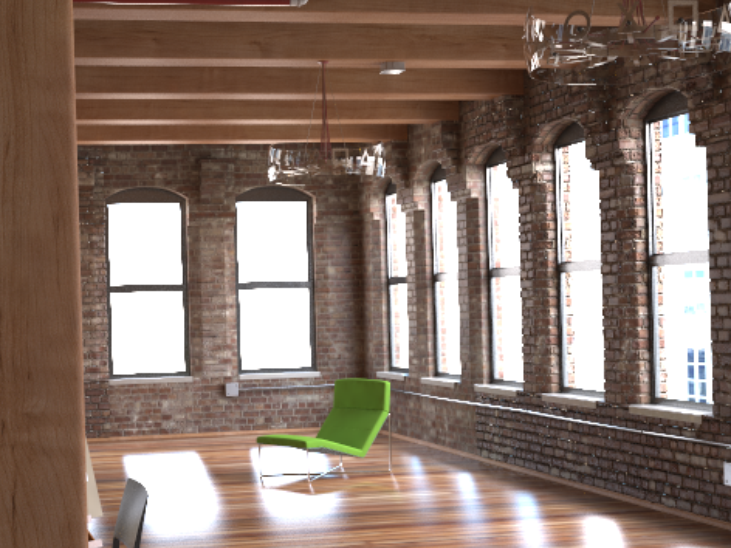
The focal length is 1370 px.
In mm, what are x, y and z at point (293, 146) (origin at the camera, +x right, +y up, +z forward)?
(-481, 848, 9136)

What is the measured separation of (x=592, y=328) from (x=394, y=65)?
106 inches

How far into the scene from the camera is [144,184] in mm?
15276

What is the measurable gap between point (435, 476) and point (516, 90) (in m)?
3.24

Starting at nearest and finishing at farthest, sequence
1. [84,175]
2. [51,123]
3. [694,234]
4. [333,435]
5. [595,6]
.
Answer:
1. [51,123]
2. [595,6]
3. [694,234]
4. [333,435]
5. [84,175]

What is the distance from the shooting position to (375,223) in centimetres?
1561

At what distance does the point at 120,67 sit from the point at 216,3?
3.58 meters

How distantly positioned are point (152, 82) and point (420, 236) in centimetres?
440

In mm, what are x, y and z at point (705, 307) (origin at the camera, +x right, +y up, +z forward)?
(2211, -222, 9236)

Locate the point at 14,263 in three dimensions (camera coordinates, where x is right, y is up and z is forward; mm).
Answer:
(-426, 13, 1638)

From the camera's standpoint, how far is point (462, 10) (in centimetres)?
813

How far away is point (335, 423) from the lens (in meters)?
12.1

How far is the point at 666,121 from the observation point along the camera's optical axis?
9722 mm

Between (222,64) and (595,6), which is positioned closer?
(595,6)

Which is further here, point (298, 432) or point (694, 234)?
point (298, 432)

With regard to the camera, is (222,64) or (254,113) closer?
(222,64)

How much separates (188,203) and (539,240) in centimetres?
532

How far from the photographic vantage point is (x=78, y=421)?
1655 mm

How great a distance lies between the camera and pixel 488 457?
12.4 m

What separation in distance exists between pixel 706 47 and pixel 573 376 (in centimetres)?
635

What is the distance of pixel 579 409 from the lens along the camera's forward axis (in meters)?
10.6

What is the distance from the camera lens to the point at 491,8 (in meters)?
8.18

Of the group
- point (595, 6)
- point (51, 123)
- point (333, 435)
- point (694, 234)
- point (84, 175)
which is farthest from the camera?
point (84, 175)
